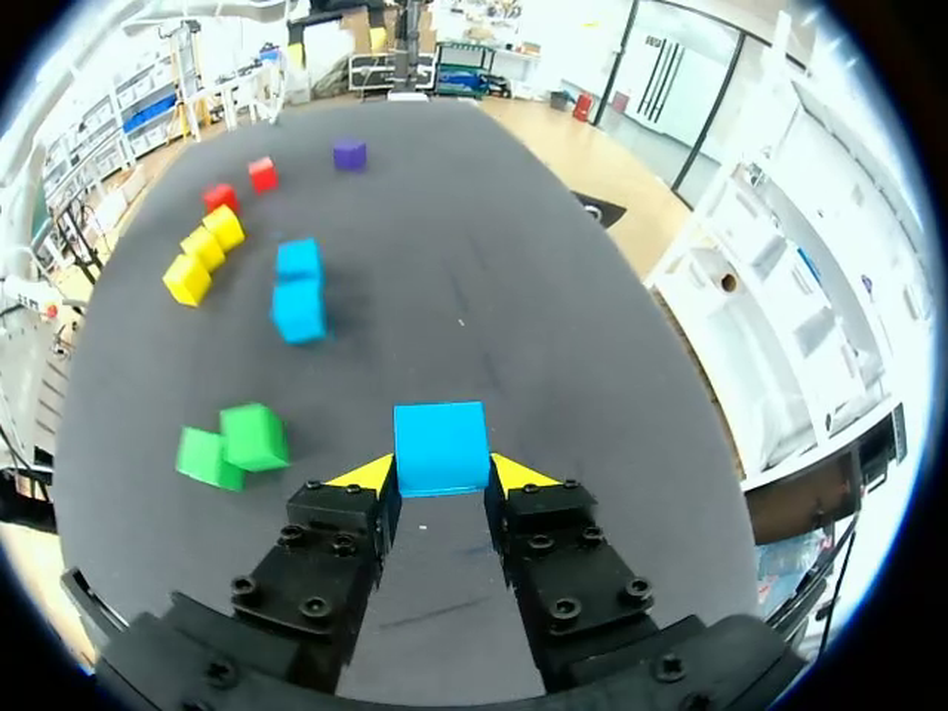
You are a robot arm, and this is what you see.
Prompt: Would taping a card over the right half of the image leave the green cube at x=202, y=462 mostly uncovered?
Response: yes

Prompt: Which would be the incorrect pick if the instruction was 'take the one on the left in this view', the blue cube at x=442, y=452 or the yellow cube at x=222, y=221?
Response: the blue cube

Prompt: Would shifting the blue cube at x=442, y=452 a little to the right in the picture bring it closer to the green cube at x=202, y=462 there?
Response: no

Prompt: If the camera wanted to lean toward the yellow cube at x=222, y=221, which way would it lean, right or left?
Response: left

Prompt: With +z pointing forward from the camera, does the green cube at x=202, y=462 have the lesser z coordinate compared with the yellow cube at x=222, y=221?
Response: yes

